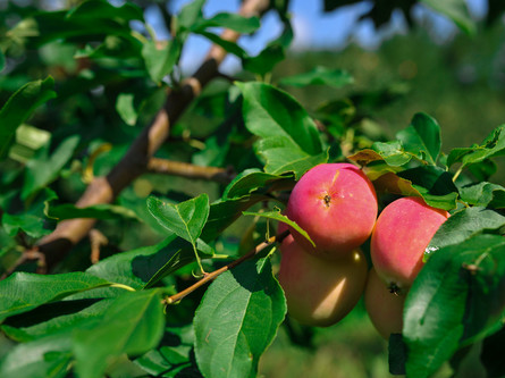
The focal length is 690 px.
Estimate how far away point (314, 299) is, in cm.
39.8
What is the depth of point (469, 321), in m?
0.315
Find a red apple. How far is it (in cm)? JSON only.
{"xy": [333, 209], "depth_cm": 37.1}
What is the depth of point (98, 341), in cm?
29.5
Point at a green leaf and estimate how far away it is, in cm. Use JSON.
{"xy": [455, 302], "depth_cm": 32.2}
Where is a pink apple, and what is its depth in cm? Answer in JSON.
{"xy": [403, 240], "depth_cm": 36.1}
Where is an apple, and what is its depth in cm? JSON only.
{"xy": [320, 284], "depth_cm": 39.7}
